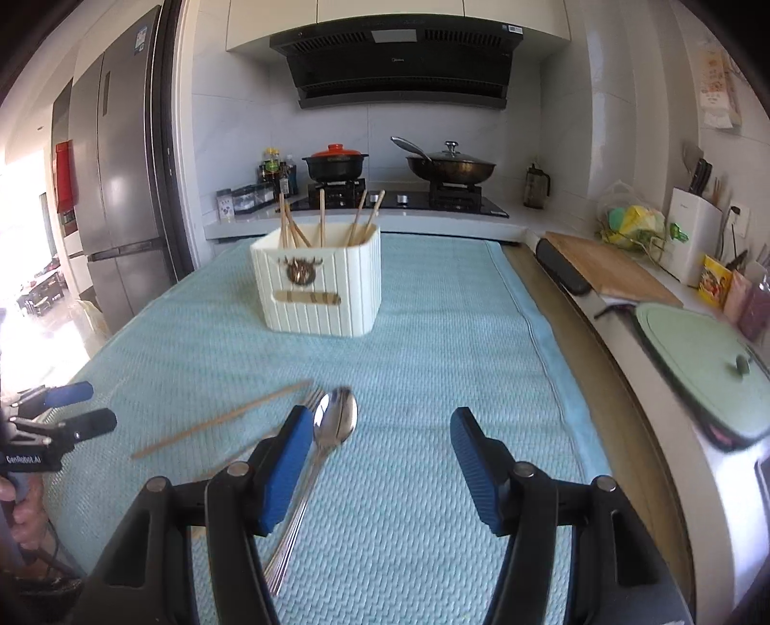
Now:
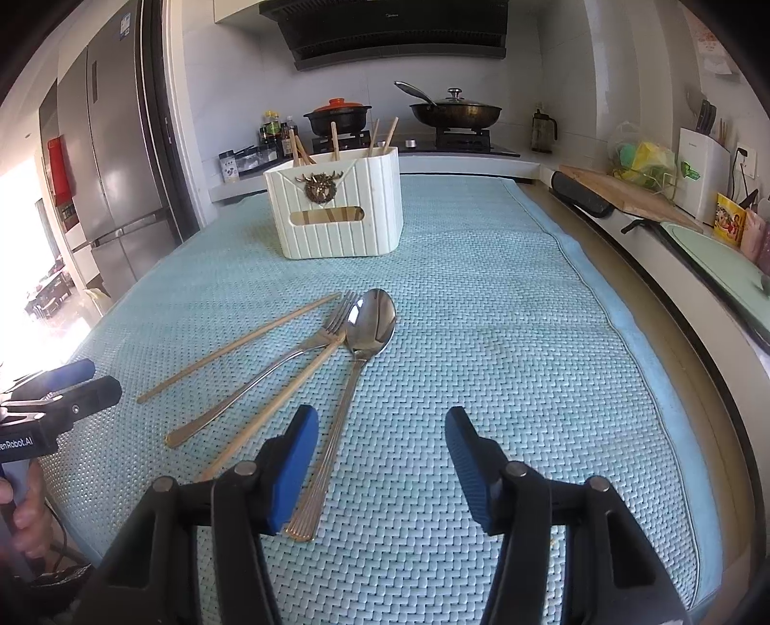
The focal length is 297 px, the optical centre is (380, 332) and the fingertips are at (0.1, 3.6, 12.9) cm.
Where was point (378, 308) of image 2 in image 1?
[341, 412]
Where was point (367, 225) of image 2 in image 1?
[343, 310]
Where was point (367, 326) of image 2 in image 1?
[332, 423]
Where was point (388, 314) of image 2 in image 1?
[349, 417]
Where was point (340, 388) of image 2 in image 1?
[305, 474]
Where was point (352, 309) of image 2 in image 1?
[320, 403]
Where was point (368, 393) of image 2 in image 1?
[328, 482]
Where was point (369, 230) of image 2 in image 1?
[345, 315]
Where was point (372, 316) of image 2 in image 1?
[334, 419]
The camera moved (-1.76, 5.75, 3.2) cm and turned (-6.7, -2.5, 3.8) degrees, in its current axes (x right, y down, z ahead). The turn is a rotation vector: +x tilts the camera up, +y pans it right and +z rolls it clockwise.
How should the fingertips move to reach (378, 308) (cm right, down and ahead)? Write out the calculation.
Same point in image 1: (341, 412)
Lens distortion: small
Without the rotation = (341, 412) rotated by (6.7, 2.5, -3.8) degrees = (359, 377)
Parallax in y = 377 - 308 = 69 px
Pixels from centre = 377 - 332 = 45 px
Depth = (focal length * move down - pixels from centre * move ahead) / parallax = (297 * 5.75 - 45 * 3.2) / 69 = (1707.75 - 144) / 69 = 1563.75 / 69 = 22.7 cm
Right of the camera = (x - centre x) * depth / focal length = (378 - 380) * 22.7 / 297 = -0.2 cm
Down from the camera = (y - centre y) * depth / focal length = (308 - 332) * 22.7 / 297 = -1.8 cm
Offset = (right, down, depth) - fingertips = (-0.2, -1.8, 22.7) - (0.1, 3.6, 12.9) = (-0.3, -5.4, 9.8) cm
Would closing now pinch that exact spot? no
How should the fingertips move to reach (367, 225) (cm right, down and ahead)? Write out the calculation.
Same point in image 1: (343, 310)
Lens distortion: too large to triangulate
Depth by eye ≈ 32.8 cm
Right of the camera ≈ -1.5 cm
Down from the camera ≈ -12.4 cm
Offset = (right, down, depth) - fingertips = (-1.5, -12.4, 32.8) - (0.1, 3.6, 12.9) = (-1.6, -16.0, 19.9) cm
Would closing now pinch that exact spot? no
